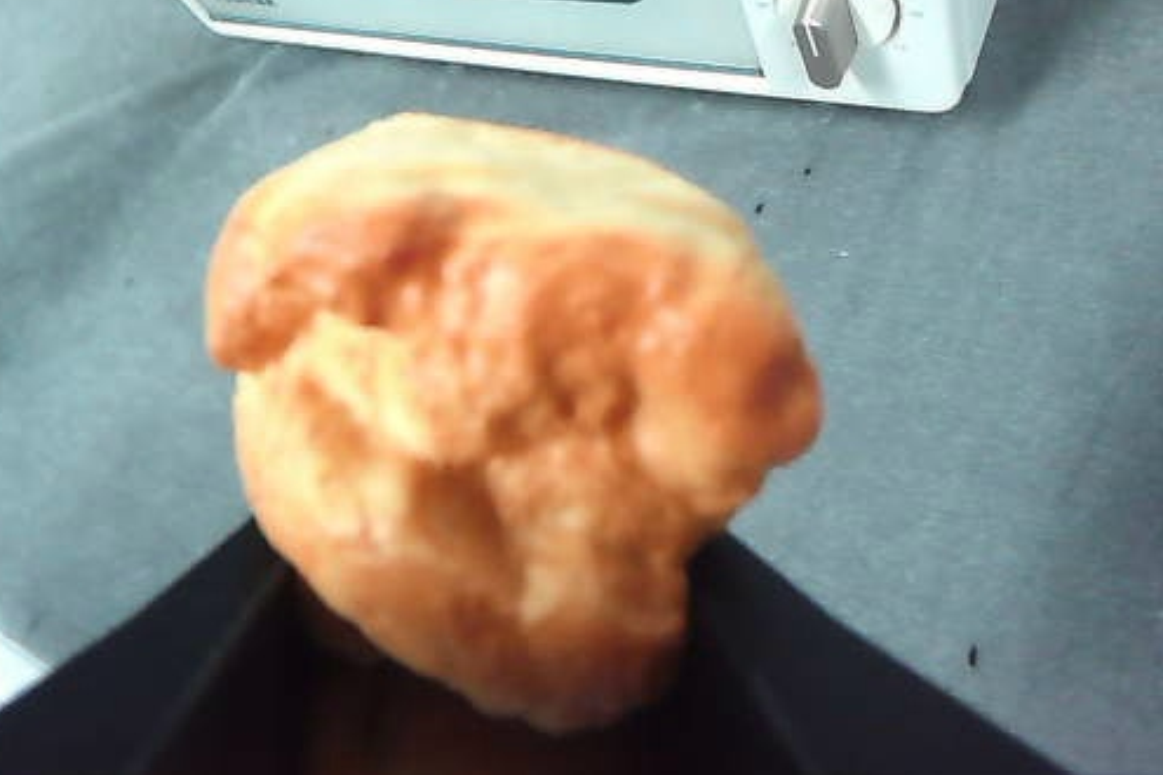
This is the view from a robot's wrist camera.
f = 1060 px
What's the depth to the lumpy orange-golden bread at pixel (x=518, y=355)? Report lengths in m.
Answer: Roughly 0.078 meters.
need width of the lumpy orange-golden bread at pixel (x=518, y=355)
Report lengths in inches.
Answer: Close to 1.9 inches.
